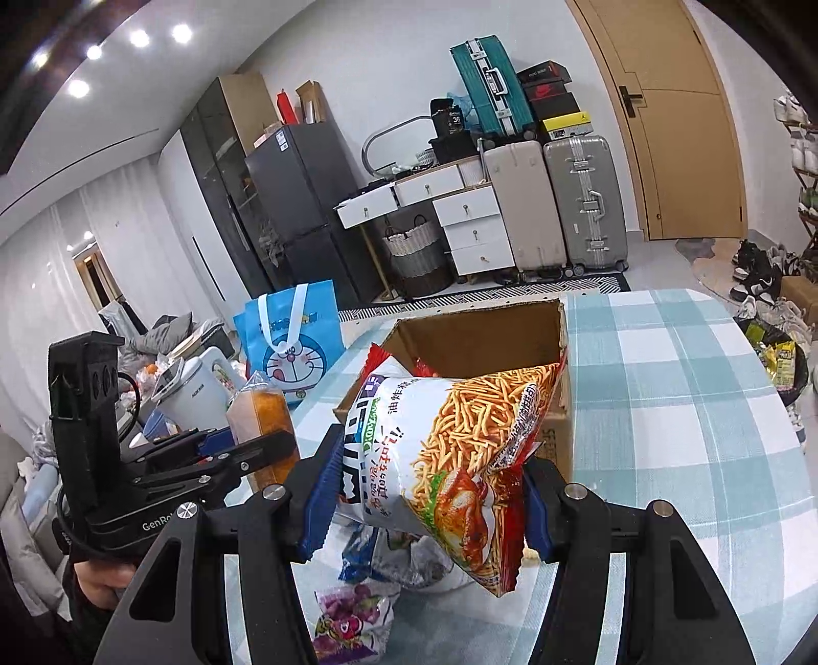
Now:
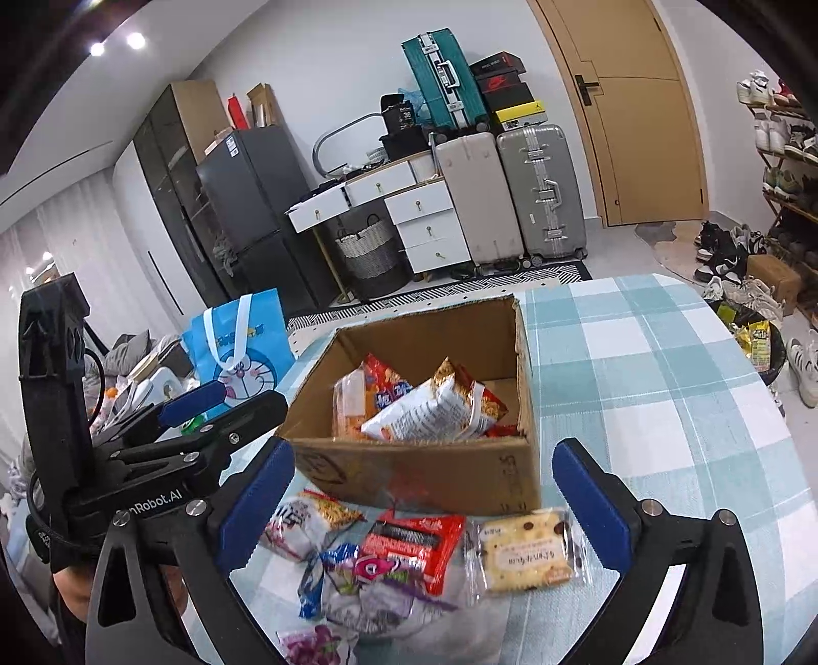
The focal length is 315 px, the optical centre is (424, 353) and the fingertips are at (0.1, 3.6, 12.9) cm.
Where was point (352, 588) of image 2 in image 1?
[402, 543]
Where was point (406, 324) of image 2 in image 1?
[460, 318]
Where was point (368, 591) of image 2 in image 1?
[420, 543]
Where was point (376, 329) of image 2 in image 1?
[433, 322]
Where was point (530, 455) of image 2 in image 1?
[571, 429]
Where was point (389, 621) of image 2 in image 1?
[434, 574]
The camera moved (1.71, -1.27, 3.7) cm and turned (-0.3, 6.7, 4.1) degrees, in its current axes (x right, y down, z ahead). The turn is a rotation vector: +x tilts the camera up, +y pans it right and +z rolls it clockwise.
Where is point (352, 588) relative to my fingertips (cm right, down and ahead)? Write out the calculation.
In image 1: (402, 543)
Lens distortion: too large to triangulate
Depth by eye ≈ 14.6 cm
Right of the camera ≈ -4.3 cm
Down from the camera ≈ 14.0 cm
From the fingertips = (right, down, depth) − fingertips = (-4.3, 14.0, 14.6) − (0.1, 3.6, 12.9) = (-4.4, 10.4, 1.7) cm
Would the fingertips close on that exact spot? no
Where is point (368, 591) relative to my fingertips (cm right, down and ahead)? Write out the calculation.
In image 1: (420, 543)
Lens distortion: too large to triangulate
Depth by eye ≈ 13.5 cm
Right of the camera ≈ -3.1 cm
Down from the camera ≈ 13.1 cm
From the fingertips = (right, down, depth) − fingertips = (-3.1, 13.1, 13.5) − (0.1, 3.6, 12.9) = (-3.2, 9.5, 0.6) cm
Would the fingertips close on that exact spot? no
